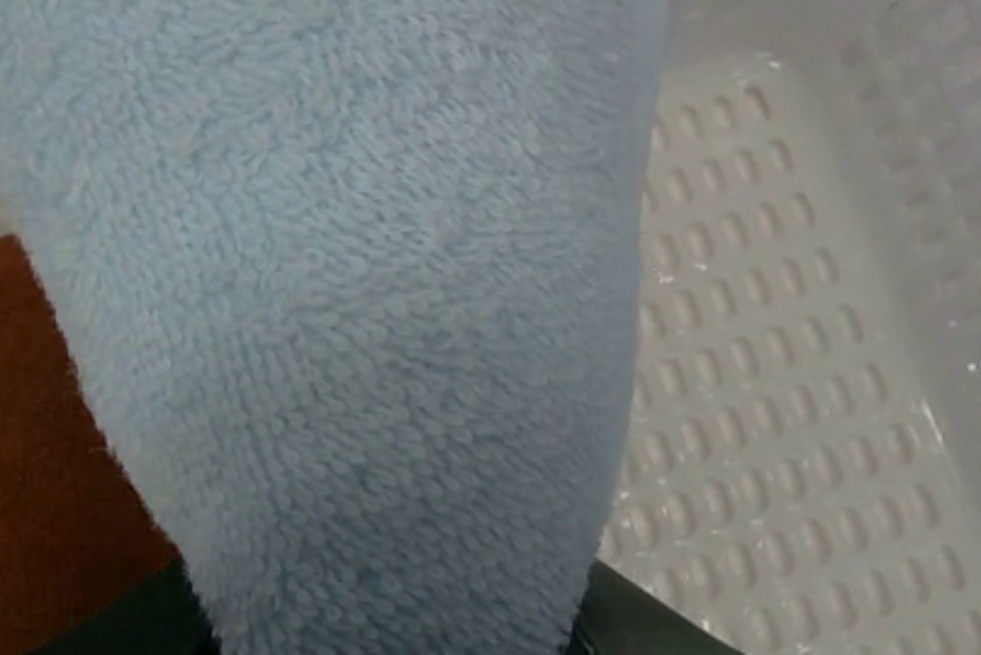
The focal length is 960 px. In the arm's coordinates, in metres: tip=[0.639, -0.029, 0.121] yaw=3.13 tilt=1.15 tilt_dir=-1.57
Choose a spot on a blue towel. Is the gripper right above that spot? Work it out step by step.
Blue towel: at (303, 52)
Spot straight below the gripper: (397, 498)
Error right in the picture ≈ -0.003 m
Error up in the picture ≈ 0.024 m
Picture right, in the arm's axes = (cos(yaw), sin(yaw)) = (cos(3.13), sin(3.13)) = (-1.000, 0.012)
Picture up, in the arm's axes = (-sin(yaw), cos(yaw)) = (-0.012, -1.000)
Move = error right * picture right + error up * picture up = -0.003 * (-1.000, 0.012) + 0.024 * (-0.012, -1.000) = (0.003, -0.024) m
Target = tip + move = (0.639, -0.029) + (0.003, -0.024) = (0.642, -0.053) m
Length of the move = sqrt(0.003^2 + (-0.024)^2) = 0.024 m
Lined up (within 0.02 m)? 0.024 >= 0.02, so no
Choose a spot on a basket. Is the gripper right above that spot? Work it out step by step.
Basket: at (899, 454)
Spot straight below the gripper: (397, 498)
Error right in the picture ≈ 0.123 m
Error up in the picture ≈ 0.025 m
Picture right, in the arm's axes = (cos(yaw), sin(yaw)) = (cos(3.13), sin(3.13)) = (-1.000, 0.012)
Picture up, in the arm's axes = (-sin(yaw), cos(yaw)) = (-0.012, -1.000)
Move = error right * picture right + error up * picture up = 0.123 * (-1.000, 0.012) + 0.025 * (-0.012, -1.000) = (-0.123, -0.024) m
Target = tip + move = (0.639, -0.029) + (-0.123, -0.024) = (0.516, -0.053) m
Length of the move = sqrt((-0.123)^2 + (-0.024)^2) = 0.125 m
Lined up (within 0.02 m)? 0.125 >= 0.02, so no
